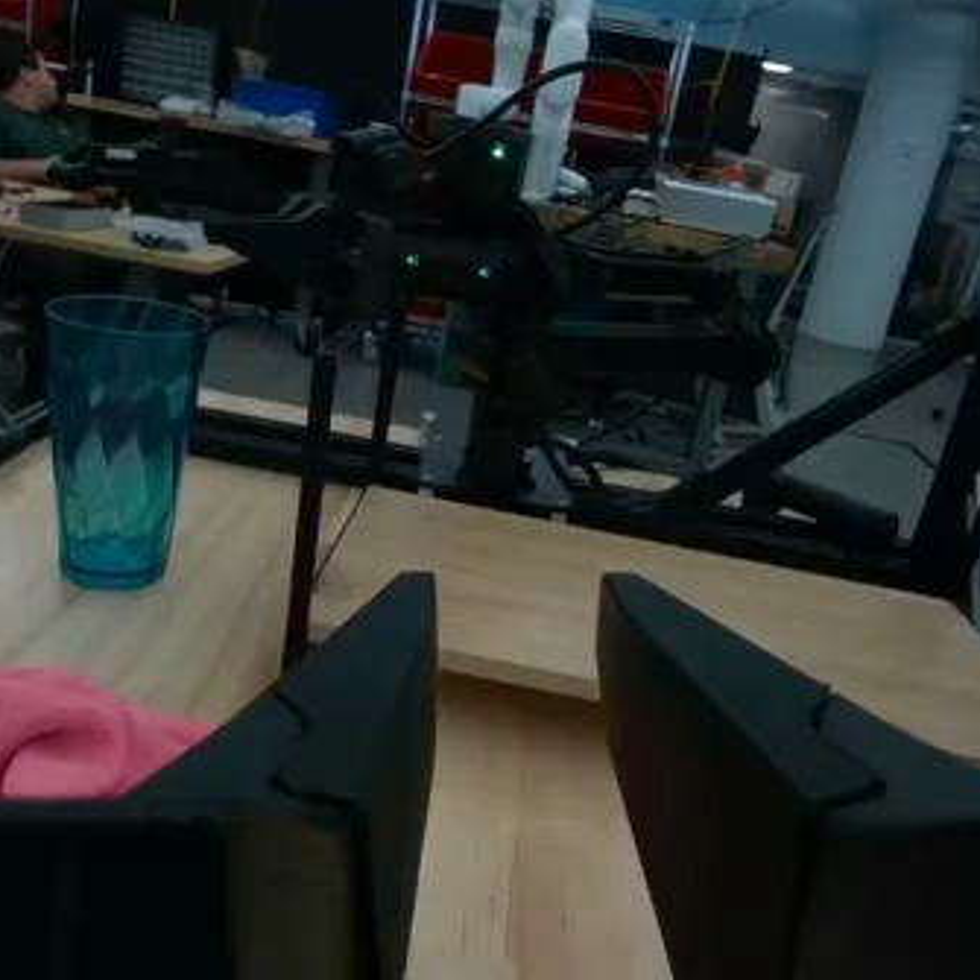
1. Is the teal tumbler too wide for a parallel gripper with a 40 mm stroke? (yes/no)
yes
2. The camera is staying still. Which way should the teal tumbler move so it's centred from side to side in the photo?
right
